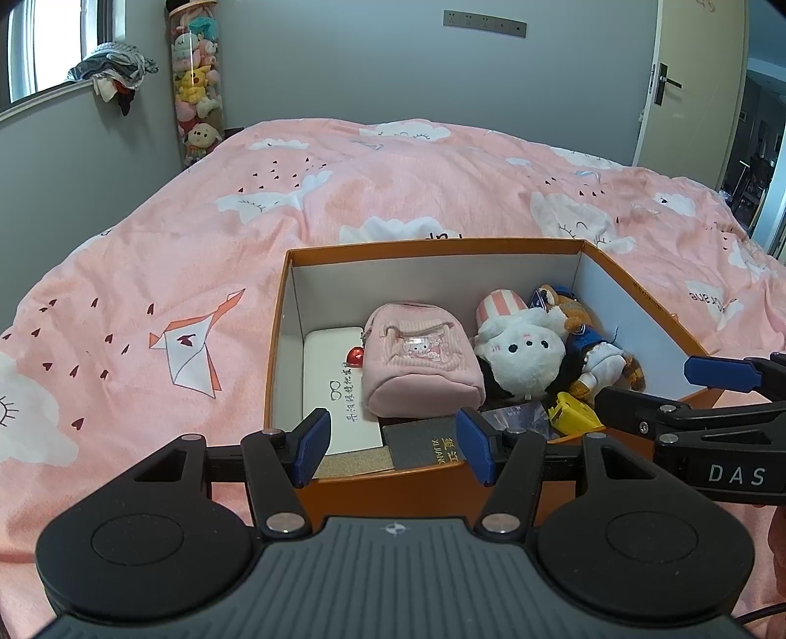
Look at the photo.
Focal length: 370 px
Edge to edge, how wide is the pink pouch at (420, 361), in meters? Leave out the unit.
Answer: 0.089
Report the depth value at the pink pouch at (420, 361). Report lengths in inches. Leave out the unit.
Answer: 10.7
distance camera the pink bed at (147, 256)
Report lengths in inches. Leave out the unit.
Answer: 16.6
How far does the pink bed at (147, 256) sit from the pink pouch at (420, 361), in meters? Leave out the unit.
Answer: 0.415
